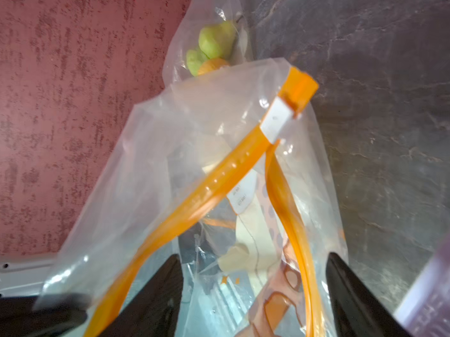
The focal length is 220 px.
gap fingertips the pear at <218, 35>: 16.8 in
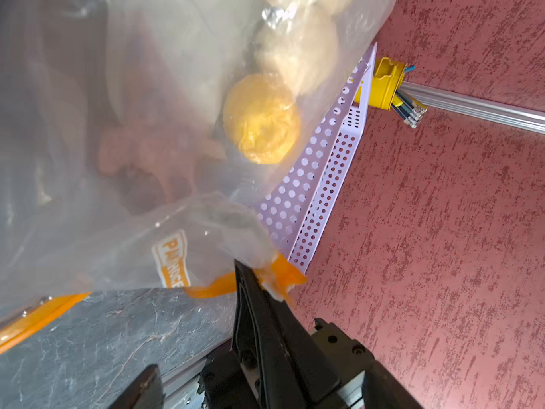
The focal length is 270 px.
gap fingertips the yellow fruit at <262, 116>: 7.4 in
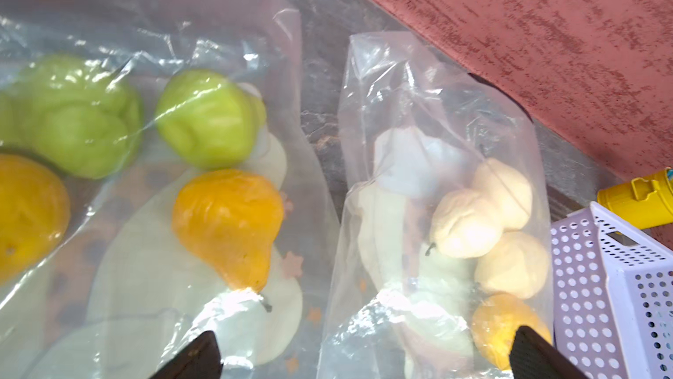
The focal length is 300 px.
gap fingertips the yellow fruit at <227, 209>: 5.6 in
